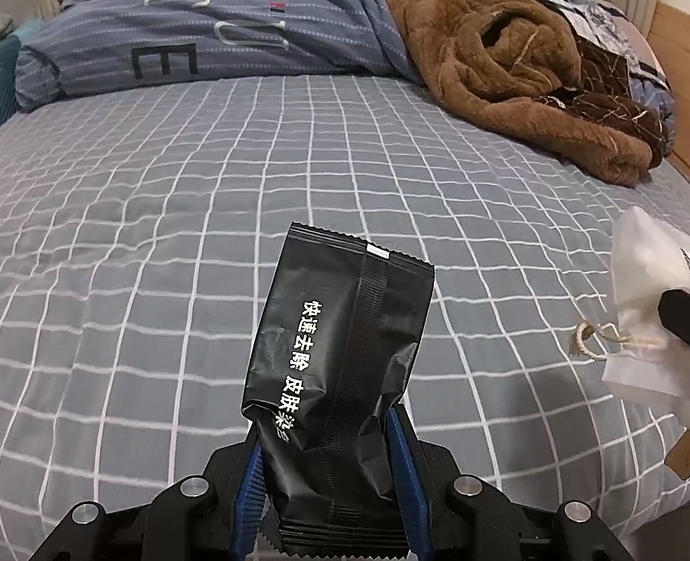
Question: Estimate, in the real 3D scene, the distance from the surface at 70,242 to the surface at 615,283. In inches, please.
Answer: Close to 17.1 in.

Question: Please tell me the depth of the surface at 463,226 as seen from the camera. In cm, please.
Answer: 37.2 cm, roughly.

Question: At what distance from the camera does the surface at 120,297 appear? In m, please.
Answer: Around 0.258 m.

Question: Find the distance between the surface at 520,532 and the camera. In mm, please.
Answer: I'd estimate 57 mm.

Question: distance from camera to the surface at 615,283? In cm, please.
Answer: Depth: 13.7 cm.

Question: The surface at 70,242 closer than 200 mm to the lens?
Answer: no

